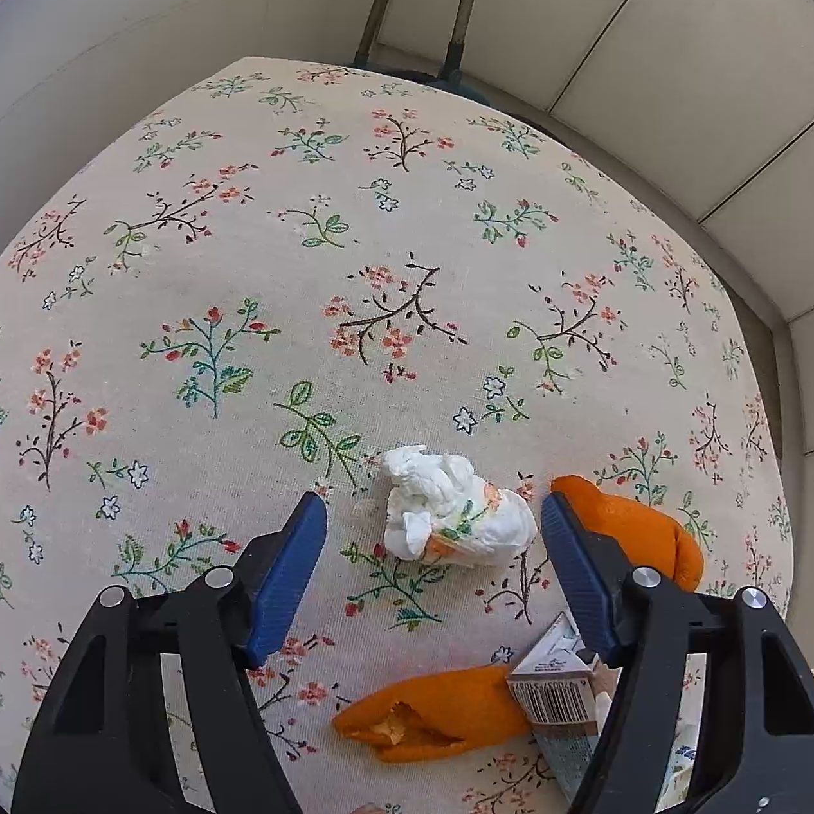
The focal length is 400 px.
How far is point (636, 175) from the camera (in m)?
0.660
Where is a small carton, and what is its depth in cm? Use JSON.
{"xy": [559, 695], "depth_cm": 9.5}
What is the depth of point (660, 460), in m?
0.180
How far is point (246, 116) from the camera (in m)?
0.173
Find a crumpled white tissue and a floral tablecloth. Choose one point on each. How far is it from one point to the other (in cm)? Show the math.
Crumpled white tissue: pixel (456, 518), depth: about 11.8 cm
Floral tablecloth: pixel (245, 271), depth: about 14.3 cm
Offset in the image plane: about 12.3 cm
Depth offset = 14.3 - 11.8 = 2.5 cm
Total distance = sqrt(offset in the image plane^2 + depth offset^2) = sqrt(12.3^2 + 2.5^2) = 12.6 cm
